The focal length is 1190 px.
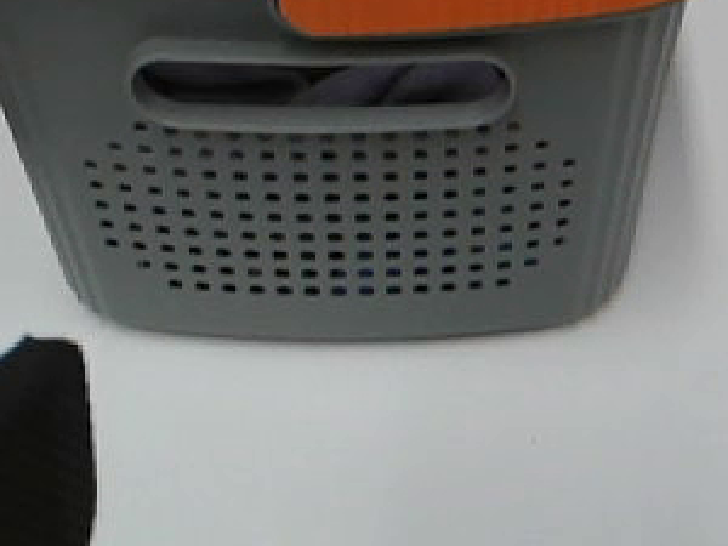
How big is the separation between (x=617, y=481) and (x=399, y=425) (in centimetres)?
8.3

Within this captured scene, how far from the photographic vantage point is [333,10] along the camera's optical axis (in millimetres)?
337

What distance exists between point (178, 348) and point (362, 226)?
0.352 ft

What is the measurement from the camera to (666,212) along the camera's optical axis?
52.9cm

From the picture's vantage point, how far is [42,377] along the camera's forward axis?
0.11m

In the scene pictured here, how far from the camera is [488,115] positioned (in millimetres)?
380

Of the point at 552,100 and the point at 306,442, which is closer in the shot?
the point at 552,100

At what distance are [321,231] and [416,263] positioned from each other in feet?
0.13

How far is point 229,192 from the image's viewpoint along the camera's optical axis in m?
0.41

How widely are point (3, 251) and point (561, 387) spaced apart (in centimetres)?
24.3

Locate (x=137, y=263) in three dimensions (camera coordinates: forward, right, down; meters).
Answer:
(0.455, -0.084, -0.004)

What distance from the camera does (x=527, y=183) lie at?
41.2 centimetres

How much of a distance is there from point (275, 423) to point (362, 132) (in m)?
0.14

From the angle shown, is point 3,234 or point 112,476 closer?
point 112,476

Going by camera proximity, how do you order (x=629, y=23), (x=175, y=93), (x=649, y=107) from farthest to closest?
(x=175, y=93) > (x=649, y=107) > (x=629, y=23)

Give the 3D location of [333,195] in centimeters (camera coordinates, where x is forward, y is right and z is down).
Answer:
(42.0, -1.1, -2.7)

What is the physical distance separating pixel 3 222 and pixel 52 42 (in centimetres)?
18.5

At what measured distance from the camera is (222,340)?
19.38 inches

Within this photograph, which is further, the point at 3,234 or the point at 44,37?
the point at 3,234

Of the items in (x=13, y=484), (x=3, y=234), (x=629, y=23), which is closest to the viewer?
(x=13, y=484)

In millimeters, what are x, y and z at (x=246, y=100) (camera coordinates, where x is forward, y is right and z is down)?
(477, -47, -69)

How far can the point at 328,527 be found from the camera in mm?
438

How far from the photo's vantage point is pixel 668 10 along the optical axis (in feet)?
1.18
